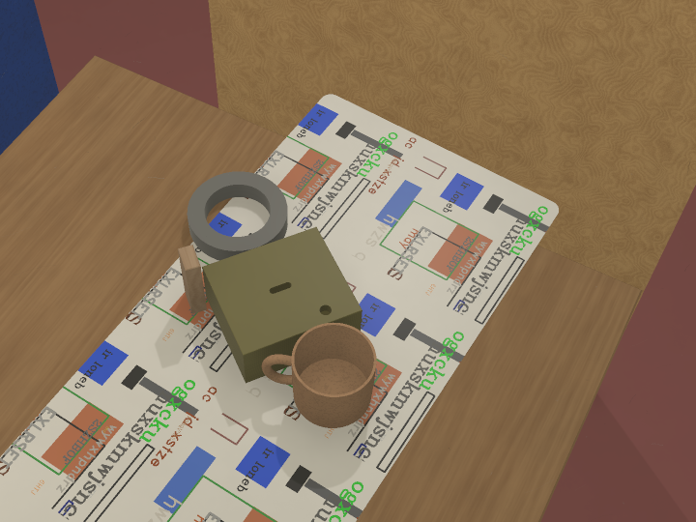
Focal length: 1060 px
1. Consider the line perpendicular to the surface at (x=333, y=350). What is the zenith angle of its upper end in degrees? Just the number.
88
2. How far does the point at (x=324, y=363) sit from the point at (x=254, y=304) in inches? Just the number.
4.0
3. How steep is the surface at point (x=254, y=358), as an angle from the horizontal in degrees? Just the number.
90
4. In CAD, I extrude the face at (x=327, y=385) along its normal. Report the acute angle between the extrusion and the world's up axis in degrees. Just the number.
0
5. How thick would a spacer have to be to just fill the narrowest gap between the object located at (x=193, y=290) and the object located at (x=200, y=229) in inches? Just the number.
1.7
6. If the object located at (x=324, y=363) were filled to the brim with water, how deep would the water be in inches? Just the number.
2.7
